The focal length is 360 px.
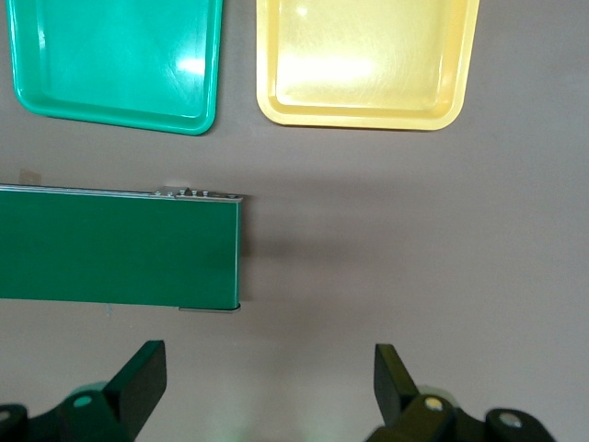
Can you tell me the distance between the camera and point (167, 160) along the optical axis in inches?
19.58

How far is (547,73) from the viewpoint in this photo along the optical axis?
47.1 cm

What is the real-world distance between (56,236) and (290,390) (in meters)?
0.43

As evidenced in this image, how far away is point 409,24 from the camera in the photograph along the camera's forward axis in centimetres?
45.0

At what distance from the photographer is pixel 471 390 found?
613mm

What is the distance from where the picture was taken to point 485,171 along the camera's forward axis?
0.51 m

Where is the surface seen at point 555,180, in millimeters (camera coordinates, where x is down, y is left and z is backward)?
(-60, -375, -512)

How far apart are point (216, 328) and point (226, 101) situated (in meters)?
0.35

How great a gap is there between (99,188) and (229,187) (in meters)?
0.19

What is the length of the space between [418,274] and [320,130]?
0.27m

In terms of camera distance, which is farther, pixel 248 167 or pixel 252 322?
pixel 252 322

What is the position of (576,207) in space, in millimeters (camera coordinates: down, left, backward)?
(-22, -415, -523)

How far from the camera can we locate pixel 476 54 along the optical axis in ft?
1.52

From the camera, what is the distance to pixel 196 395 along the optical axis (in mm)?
610

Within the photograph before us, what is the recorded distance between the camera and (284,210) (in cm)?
51.9

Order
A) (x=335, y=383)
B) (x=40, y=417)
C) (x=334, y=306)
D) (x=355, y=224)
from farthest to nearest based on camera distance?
(x=335, y=383)
(x=334, y=306)
(x=355, y=224)
(x=40, y=417)

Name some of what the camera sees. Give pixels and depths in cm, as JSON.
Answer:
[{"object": "yellow tray", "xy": [368, 61], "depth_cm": 46.3}]

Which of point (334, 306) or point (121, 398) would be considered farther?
point (334, 306)
